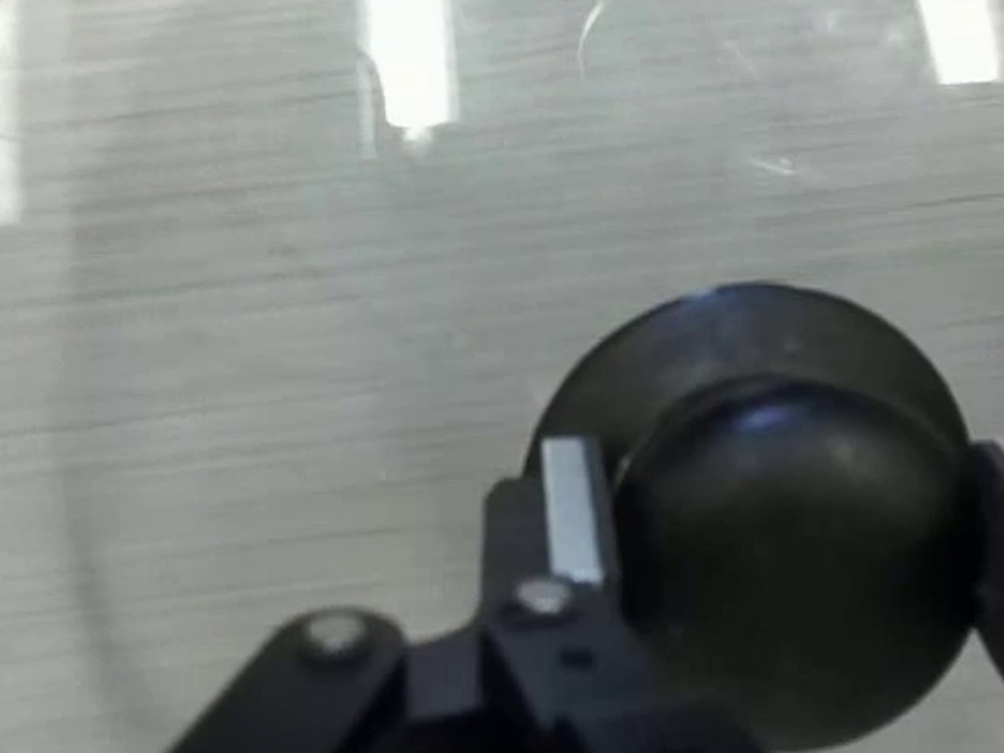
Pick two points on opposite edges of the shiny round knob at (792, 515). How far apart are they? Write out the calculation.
Physical size ≈ 5.7 cm
Edges: (686, 295), (892, 720)
Size in pixels = sqrt((892 - 686)^2 + (720 - 295)^2) = 472 px
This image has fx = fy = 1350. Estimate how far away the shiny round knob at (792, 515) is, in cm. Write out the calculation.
Depth = focal length * physical size / size in pixels = 1350 * 5.7 / 472 = 16.3 cm
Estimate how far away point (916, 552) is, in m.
0.154
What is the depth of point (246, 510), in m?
0.270
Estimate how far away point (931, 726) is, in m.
0.290
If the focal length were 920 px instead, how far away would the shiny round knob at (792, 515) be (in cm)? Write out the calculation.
Depth = focal length * physical size / size in pixels = 920 * 5.7 / 472 = 11.1 cm
